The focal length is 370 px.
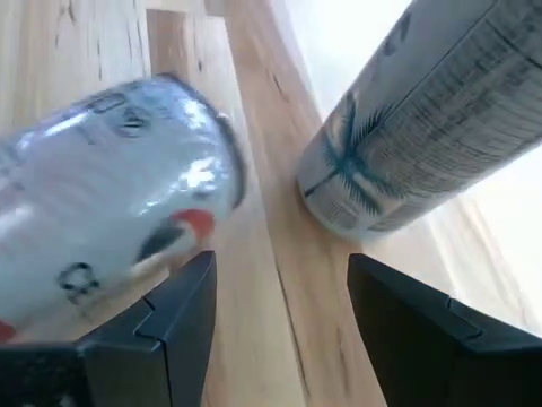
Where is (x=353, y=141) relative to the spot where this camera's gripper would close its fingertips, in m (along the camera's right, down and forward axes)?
(0.022, -0.040, 0.018)

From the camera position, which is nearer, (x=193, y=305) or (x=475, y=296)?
(x=193, y=305)

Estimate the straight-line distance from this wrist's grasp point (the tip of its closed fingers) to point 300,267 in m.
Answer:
0.05

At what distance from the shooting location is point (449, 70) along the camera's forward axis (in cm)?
9.0

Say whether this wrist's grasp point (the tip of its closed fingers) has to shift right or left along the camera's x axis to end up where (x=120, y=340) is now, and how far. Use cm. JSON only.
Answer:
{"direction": "left", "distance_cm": 3.1}

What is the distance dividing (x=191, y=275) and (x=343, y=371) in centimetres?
9.1

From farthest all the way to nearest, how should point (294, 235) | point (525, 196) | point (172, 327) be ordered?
1. point (525, 196)
2. point (294, 235)
3. point (172, 327)

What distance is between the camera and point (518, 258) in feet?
0.67

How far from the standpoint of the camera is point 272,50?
21.6 cm

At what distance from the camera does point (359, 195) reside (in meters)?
0.14

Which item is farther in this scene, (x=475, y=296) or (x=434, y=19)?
(x=475, y=296)

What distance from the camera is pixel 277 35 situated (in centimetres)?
22.4

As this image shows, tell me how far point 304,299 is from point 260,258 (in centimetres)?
2.5

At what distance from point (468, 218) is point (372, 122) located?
0.394ft

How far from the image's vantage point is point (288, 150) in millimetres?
186

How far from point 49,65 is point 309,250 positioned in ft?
0.48

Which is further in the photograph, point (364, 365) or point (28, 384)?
point (364, 365)

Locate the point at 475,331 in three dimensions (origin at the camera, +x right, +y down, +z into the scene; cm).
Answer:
(3.4, 2.2, 6.3)

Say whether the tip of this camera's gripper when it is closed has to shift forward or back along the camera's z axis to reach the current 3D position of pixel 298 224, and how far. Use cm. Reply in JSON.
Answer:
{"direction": "forward", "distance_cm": 5.9}

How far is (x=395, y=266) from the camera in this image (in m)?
0.17

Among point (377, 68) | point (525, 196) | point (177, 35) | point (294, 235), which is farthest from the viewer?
point (525, 196)

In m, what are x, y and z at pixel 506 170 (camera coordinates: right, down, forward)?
(0.147, -0.021, 0.234)

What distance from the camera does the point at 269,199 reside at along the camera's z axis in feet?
0.56

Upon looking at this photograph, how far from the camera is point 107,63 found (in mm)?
174

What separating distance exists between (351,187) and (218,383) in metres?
0.09

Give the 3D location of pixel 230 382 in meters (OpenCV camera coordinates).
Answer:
(-0.014, 0.064, 0.130)

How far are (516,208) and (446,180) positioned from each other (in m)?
0.13
